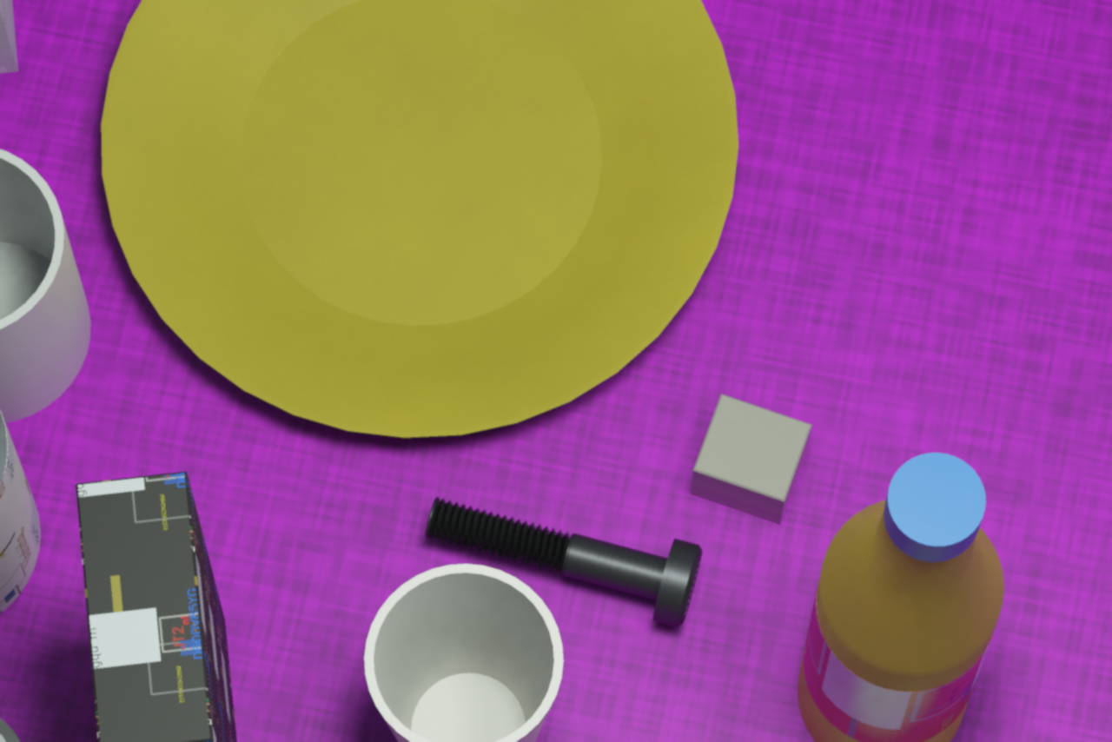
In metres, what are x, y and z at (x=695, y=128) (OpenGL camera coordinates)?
(0.051, 0.089, -1.593)

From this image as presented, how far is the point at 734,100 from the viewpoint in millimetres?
1590

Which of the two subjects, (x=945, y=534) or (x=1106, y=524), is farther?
(x=1106, y=524)

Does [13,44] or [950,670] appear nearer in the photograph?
[950,670]

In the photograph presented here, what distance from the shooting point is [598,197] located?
1.60m

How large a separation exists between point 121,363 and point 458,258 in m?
0.13

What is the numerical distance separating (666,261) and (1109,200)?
6.65 inches

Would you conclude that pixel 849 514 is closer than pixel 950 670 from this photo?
No

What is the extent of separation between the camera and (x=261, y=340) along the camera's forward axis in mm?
1568

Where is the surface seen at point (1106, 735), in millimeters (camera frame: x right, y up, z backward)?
(195, -129, -1537)

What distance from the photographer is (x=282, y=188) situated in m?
1.60

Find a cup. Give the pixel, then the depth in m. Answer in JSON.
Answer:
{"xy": [464, 658], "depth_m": 1.526}

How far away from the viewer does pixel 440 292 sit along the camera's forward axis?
1587mm

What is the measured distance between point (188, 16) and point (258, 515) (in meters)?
0.19

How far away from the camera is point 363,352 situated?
157.4 cm

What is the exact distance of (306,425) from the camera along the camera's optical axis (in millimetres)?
1574

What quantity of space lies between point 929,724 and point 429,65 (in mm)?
325

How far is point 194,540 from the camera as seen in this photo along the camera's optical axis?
1.38m

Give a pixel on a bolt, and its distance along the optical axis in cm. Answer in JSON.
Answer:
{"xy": [576, 556], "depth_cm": 153.5}
